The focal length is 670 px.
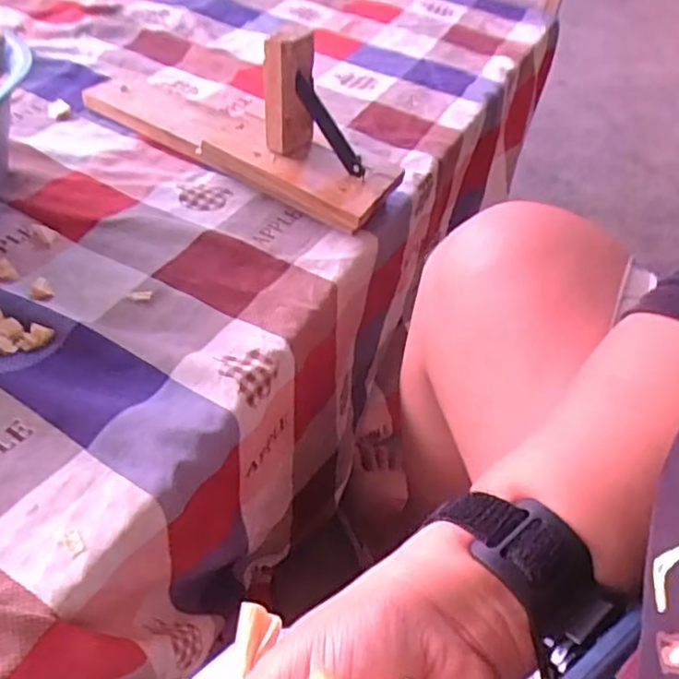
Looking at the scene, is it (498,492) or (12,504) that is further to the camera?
(12,504)

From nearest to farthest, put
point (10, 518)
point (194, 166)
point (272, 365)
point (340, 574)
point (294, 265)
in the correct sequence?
point (10, 518) → point (272, 365) → point (294, 265) → point (194, 166) → point (340, 574)

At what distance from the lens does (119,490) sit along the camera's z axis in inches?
14.61

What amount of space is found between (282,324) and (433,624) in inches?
10.69

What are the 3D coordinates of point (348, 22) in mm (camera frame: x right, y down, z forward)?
(12, -437, 922)

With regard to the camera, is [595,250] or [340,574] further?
[340,574]

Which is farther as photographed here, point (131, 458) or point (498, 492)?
point (131, 458)

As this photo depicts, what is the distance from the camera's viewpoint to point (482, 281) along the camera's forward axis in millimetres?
386

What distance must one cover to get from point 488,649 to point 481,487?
6.4 cm

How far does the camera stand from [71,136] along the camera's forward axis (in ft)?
2.109

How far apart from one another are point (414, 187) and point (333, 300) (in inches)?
7.20

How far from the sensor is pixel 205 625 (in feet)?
1.545

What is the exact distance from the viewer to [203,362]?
444 millimetres

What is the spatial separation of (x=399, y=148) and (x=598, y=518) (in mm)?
489

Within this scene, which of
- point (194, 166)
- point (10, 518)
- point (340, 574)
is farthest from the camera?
point (340, 574)

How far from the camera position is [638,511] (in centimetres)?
26.3

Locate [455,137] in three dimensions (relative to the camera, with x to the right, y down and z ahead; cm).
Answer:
(12.3, -21.4, 71.2)

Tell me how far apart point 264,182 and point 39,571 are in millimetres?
355

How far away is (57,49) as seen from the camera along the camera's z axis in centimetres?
77.2

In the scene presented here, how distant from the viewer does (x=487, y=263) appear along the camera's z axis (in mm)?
388

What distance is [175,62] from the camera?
2.510 ft

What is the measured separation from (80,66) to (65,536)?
0.575m

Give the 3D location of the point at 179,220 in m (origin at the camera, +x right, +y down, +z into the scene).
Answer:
(-0.132, -0.098, 0.552)
